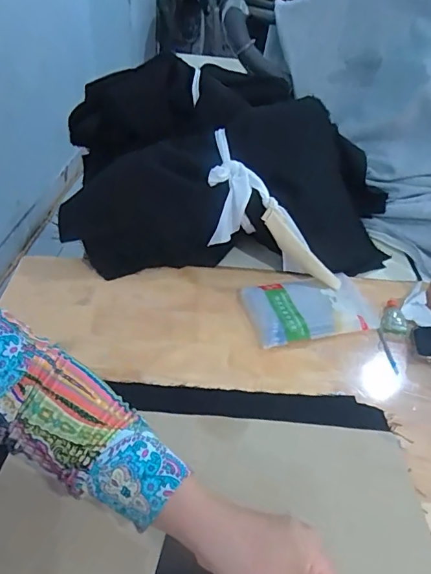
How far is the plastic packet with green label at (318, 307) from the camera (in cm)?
64.6
